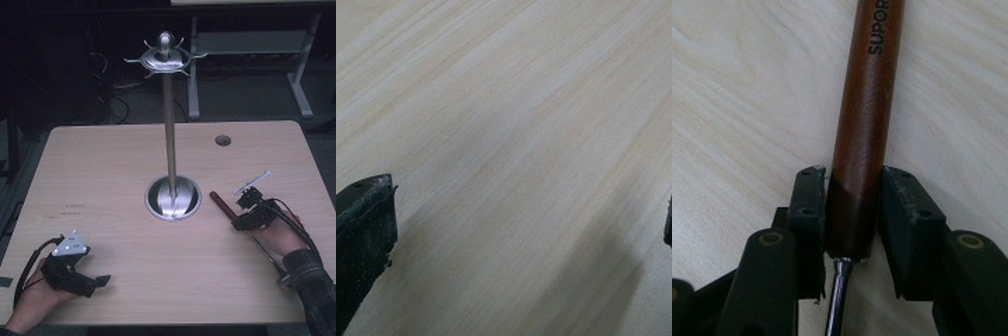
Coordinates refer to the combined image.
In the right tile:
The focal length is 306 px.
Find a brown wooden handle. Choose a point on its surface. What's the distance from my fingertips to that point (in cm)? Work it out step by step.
Where the fingertips would meet: pixel (846, 185), depth ~ 11.2 cm
Brown wooden handle: pixel (865, 105), depth ~ 8.8 cm
Forward = object depth - fingertip depth = 8.8 - 11.2 = -2.4 cm
Right of the fingertips ~ 0.4 cm
Down from the fingertips ~ -2.5 cm
Straight-line distance = sqrt(forward**2 + right**2 + down**2) = sqrt((-2.4)**2 + 0.4**2 + (-2.5)**2) = 3.5 cm
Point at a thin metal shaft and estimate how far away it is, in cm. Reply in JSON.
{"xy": [839, 294], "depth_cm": 8.2}
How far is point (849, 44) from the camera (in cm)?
12.4
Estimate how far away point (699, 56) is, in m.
0.13
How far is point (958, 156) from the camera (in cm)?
11.5
